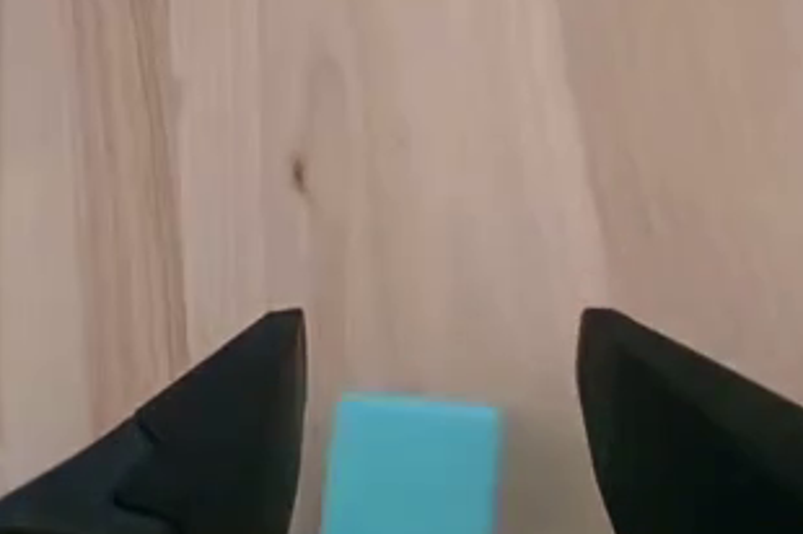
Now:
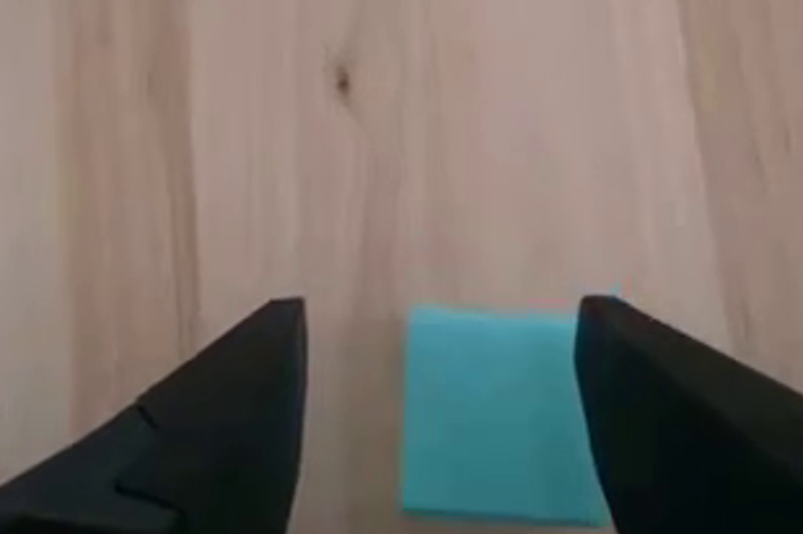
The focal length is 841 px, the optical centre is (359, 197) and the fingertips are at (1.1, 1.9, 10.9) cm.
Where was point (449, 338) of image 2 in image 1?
[375, 420]
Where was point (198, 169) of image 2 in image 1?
[185, 255]
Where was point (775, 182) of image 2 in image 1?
[663, 242]
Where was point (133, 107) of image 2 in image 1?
[133, 206]
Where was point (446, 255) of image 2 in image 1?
[388, 315]
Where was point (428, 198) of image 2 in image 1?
[371, 271]
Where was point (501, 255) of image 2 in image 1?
[433, 313]
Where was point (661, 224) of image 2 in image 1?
[567, 284]
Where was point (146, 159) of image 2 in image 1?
[144, 248]
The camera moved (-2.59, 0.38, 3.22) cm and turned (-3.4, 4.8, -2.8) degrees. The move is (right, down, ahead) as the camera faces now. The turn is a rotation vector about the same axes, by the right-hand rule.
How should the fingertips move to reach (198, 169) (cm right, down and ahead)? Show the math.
Same point in image 1: (185, 255)
Lens distortion: small
With the camera's turn undone = (185, 255) rotated by (3.4, -4.8, 2.8) degrees = (109, 195)
Disparity in x = 109 - 198 = -89 px
Pixels from centre = 109 - 359 = -250 px
Depth = (focal length · move right - pixels from centre · move ahead) / disparity = (841 · (-2.59) - (-250) · 3.22) / (-89) = (-2178.19 - (-805)) / (-89) = -1373.19 / (-89) = 15.4 cm
Right of the camera = (x - centre x) · depth / focal length = (198 - 359) · 15.4 / 841 = -2.9 cm
Down from the camera = (y - centre y) · depth / focal length = (169 - 197) · 15.4 / 841 = -0.5 cm
Offset = (right, down, depth) - fingertips = (-2.9, -0.5, 15.4) - (1.1, 1.9, 10.9) = (-4.0, -2.4, 4.5) cm
Between the fingers? no
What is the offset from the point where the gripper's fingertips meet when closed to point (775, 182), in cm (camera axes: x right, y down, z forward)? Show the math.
Same point in image 1: (663, 242)
Lens distortion: small
With the camera's turn undone = (663, 242) rotated by (3.4, -4.8, 2.8) degrees = (584, 204)
Disparity in x = 584 - 775 = -191 px
Pixels from centre = 584 - 359 = 225 px
Depth = (focal length · move right - pixels from centre · move ahead) / disparity = (841 · (-2.59) - 225 · 3.22) / (-191) = (-2178.19 - 724.5) / (-191) = -2902.69 / (-191) = 15.2 cm
Right of the camera = (x - centre x) · depth / focal length = (775 - 359) · 15.2 / 841 = 7.5 cm
Down from the camera = (y - centre y) · depth / focal length = (182 - 197) · 15.2 / 841 = -0.3 cm
Offset = (right, down, depth) - fingertips = (7.5, -0.3, 15.2) - (1.1, 1.9, 10.9) = (6.4, -2.2, 4.3) cm
Between the fingers? no
